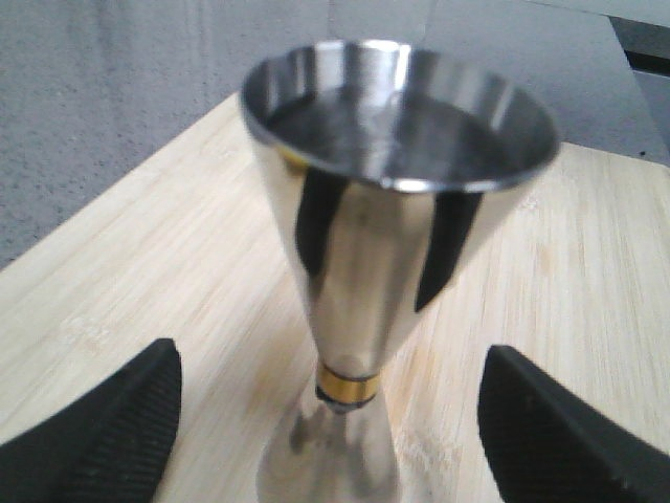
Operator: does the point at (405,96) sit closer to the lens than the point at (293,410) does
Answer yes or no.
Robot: Yes.
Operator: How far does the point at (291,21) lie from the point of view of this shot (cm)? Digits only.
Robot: 53.7
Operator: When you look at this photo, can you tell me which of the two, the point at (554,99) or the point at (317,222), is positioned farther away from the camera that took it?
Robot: point at (554,99)
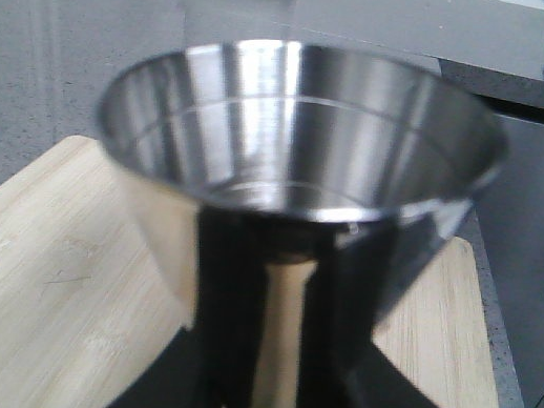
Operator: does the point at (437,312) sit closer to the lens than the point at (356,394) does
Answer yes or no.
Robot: No.
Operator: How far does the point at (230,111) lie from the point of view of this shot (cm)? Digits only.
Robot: 10.7
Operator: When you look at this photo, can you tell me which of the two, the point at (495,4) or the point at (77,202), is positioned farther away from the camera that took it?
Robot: point at (495,4)
